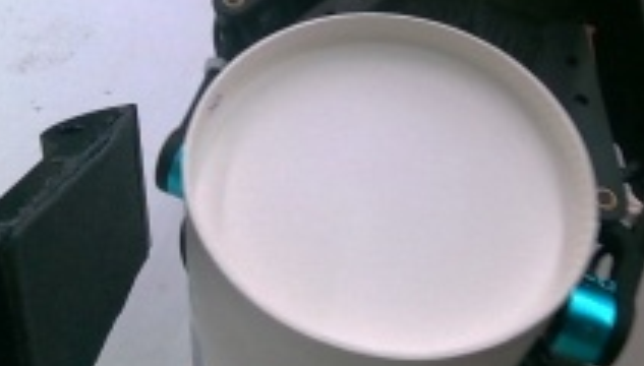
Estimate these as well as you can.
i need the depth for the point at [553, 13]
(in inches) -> 6.0 inches
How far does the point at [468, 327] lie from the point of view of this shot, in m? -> 0.085 metres
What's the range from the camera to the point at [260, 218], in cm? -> 8.9 centimetres
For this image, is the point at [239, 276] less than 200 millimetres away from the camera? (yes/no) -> Yes
